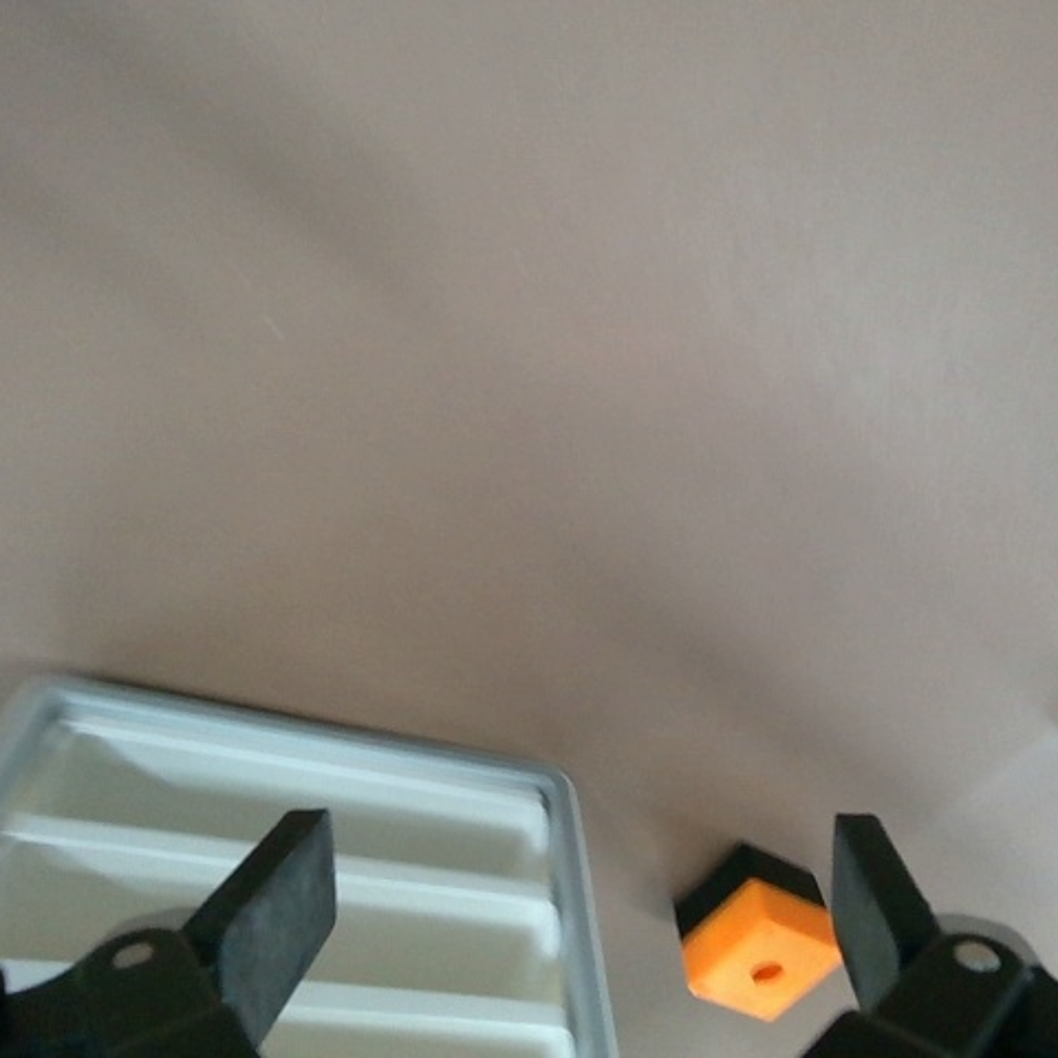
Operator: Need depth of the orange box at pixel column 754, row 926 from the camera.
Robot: It's 52.5 cm away.
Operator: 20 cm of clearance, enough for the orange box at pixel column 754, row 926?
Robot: Yes
